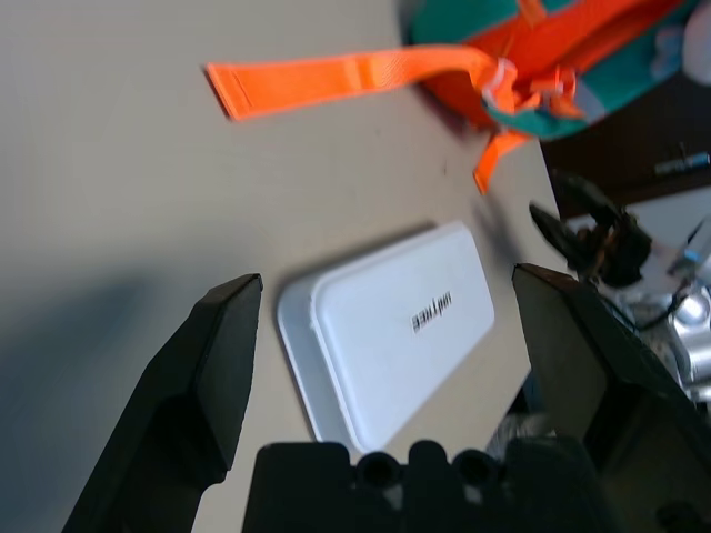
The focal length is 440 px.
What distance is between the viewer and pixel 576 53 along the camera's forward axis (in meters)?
0.364

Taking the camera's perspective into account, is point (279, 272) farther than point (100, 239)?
Yes

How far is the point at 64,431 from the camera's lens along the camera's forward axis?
0.420 ft

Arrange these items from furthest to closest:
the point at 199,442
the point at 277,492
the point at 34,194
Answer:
the point at 34,194, the point at 199,442, the point at 277,492

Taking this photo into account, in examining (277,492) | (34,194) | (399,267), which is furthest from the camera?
(399,267)

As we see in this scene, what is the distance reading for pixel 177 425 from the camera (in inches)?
3.04

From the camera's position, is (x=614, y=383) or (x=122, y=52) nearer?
(x=614, y=383)

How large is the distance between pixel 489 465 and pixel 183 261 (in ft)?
0.458

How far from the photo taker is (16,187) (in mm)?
128

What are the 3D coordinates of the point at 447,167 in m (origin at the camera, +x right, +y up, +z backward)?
(0.078, 0.094, -0.390)

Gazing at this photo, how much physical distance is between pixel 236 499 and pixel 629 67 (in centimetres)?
42.3

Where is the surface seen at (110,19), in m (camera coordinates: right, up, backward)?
(-0.091, 0.093, -0.159)

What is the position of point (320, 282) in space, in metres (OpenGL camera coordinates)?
(-0.018, -0.005, -0.205)

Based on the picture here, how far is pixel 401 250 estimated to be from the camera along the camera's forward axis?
265 mm

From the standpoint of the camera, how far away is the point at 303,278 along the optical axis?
0.216 m

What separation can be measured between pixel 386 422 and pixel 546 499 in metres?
0.167

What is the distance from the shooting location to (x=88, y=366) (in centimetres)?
13.6

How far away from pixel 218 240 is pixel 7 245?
0.237 ft

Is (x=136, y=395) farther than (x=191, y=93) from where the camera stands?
No

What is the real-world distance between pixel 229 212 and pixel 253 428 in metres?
0.092

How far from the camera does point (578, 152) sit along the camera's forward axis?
7.873 feet

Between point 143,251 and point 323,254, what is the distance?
0.098m

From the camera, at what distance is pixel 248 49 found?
213 millimetres
